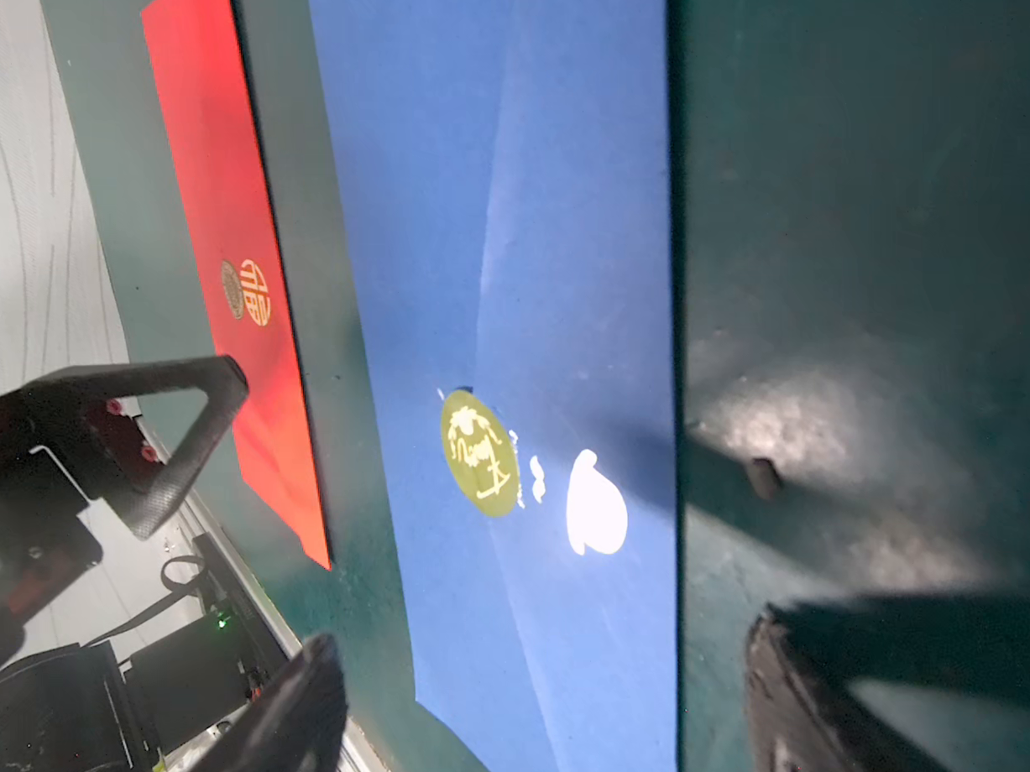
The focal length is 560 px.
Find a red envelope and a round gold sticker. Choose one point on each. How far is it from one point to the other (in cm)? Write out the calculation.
Red envelope: at (197, 66), depth ≈ 21.9 cm
Round gold sticker: at (478, 447), depth ≈ 14.1 cm
Offset in the image plane ≈ 17.2 cm
Depth offset = 21.9 - 14.1 = 7.8 cm
Distance = √(offset in the image plane² + depth offset²) = √(17.2² + 7.8²) = 18.9 cm
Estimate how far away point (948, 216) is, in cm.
6.4
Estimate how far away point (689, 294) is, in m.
0.090
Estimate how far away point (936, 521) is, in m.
0.072
